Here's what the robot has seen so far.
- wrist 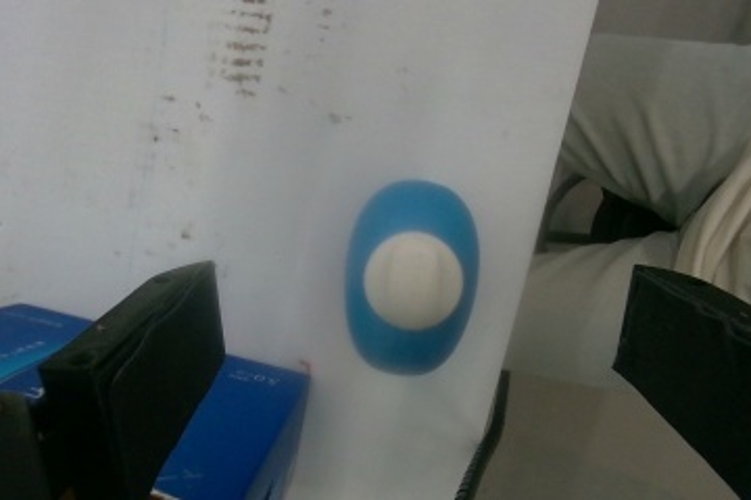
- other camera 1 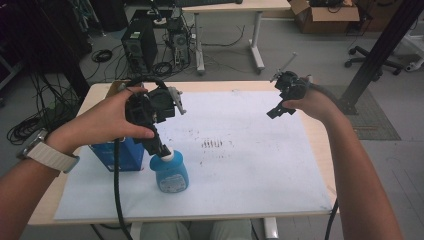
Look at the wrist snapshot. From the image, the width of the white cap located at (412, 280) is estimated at 1.3 in.
